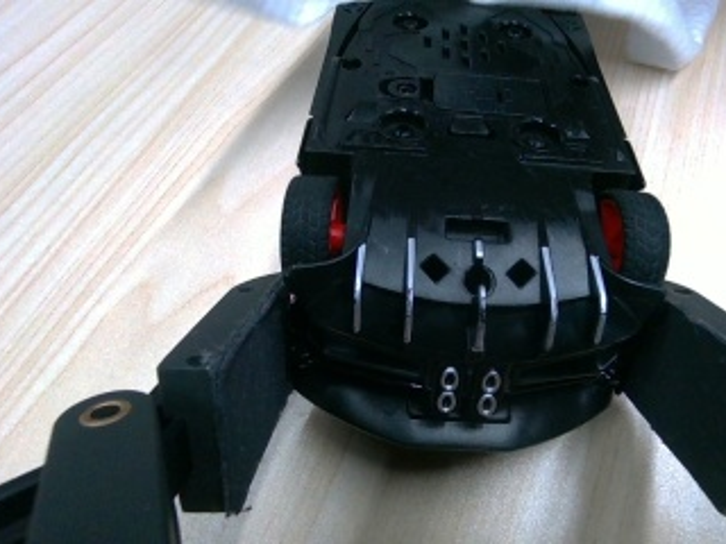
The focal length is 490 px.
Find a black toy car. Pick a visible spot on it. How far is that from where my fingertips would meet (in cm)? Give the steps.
Where the fingertips would meet: at (454, 304), depth ≈ 11.4 cm
Black toy car: at (475, 243), depth ≈ 7.3 cm
Ahead = object depth - fingertip depth = 7.3 - 11.4 = -4.1 cm
Right of the fingertips ≈ 0.0 cm
Down from the fingertips ≈ -1.2 cm
Straight-line distance = √(ahead² + right² + down²) = √((-4.1)² + 0.0² + (-1.2)²) = 4.3 cm
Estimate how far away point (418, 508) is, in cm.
10.0
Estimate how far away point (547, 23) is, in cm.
11.5
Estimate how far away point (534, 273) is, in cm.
7.2
